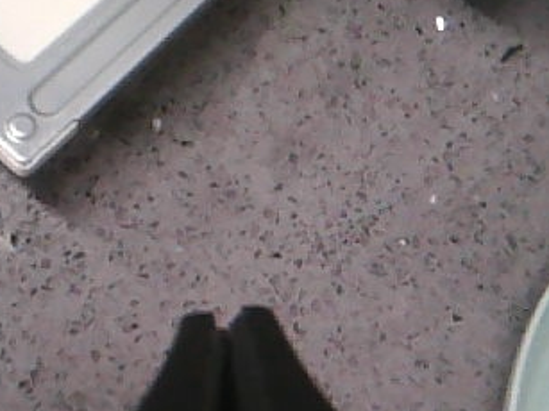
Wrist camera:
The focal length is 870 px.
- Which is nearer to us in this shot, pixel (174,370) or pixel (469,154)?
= pixel (174,370)
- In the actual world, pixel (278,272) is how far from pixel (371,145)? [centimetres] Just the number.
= 5.6
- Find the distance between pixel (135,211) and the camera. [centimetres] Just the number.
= 25.5
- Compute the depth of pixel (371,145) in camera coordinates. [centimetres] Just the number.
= 28.6
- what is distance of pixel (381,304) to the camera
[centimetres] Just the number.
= 26.5
